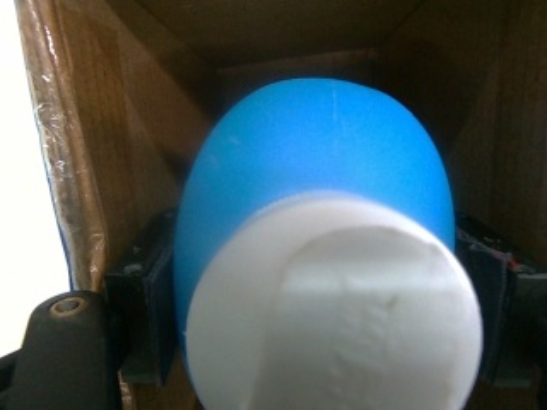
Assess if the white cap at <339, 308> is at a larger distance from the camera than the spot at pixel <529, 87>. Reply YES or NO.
NO.
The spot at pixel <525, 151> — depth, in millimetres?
The spot at pixel <525, 151> sits about 96 mm away.
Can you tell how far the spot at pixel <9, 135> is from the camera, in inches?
Roughly 9.7 in from the viewpoint.
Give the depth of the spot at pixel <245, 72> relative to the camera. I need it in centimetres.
Its depth is about 23.2 cm.
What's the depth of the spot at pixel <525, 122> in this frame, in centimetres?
About 9.5 cm.
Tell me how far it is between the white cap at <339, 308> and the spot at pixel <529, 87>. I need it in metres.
Close to 0.082 m.
